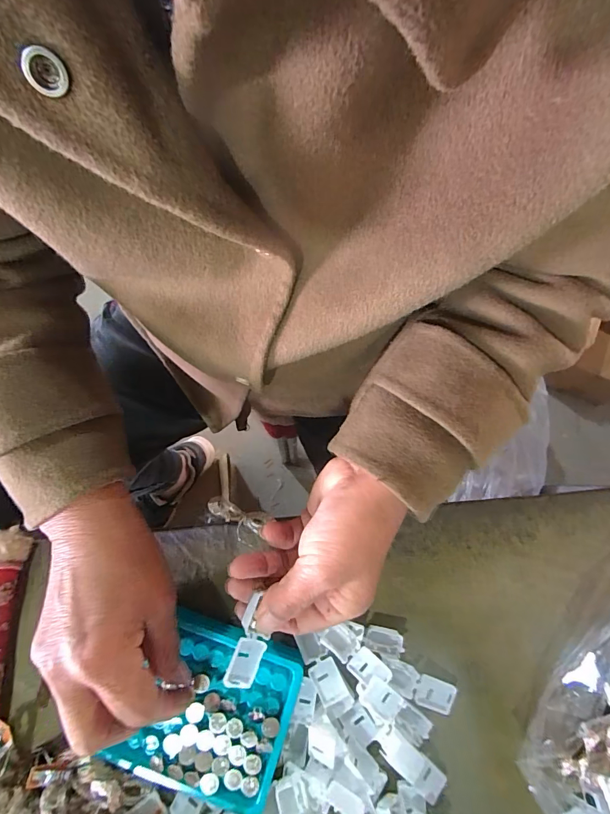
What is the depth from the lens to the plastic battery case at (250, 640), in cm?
23.3
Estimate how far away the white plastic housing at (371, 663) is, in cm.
26.5
